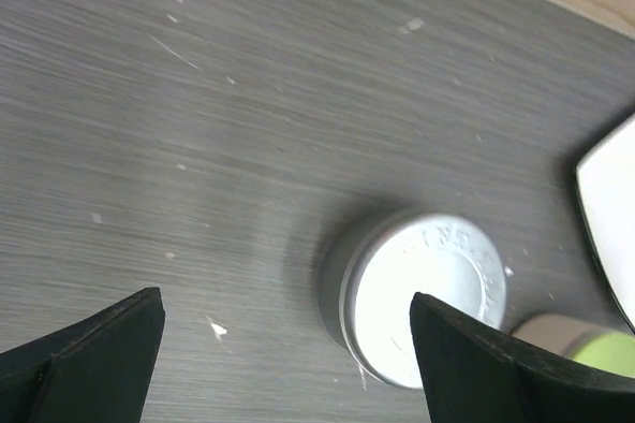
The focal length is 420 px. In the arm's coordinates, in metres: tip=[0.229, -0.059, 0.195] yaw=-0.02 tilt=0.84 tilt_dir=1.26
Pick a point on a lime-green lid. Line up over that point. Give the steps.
Lime-green lid: at (609, 351)
Spot straight below the gripper: (216, 253)
Offset right in the image: about 0.319 m
Offset up in the image: about -0.083 m
Image right, in the arm's axes = (cos(yaw), sin(yaw)) = (cos(-0.02), sin(-0.02)) = (1.000, -0.020)
Image up, in the arm's axes = (-sin(yaw), cos(yaw)) = (0.020, 1.000)
Move = offset right * image right + offset up * image up = 0.319 * (1.000, -0.020) + (-0.083) * (0.020, 1.000) = (0.317, -0.089) m
New position = tip + move = (0.229, -0.059) + (0.317, -0.089) = (0.546, -0.148) m
Distance to move = sqrt(0.317^2 + (-0.089)^2) = 0.329 m
Lined up before moving (within 0.02 m)? 0.329 >= 0.02, so no
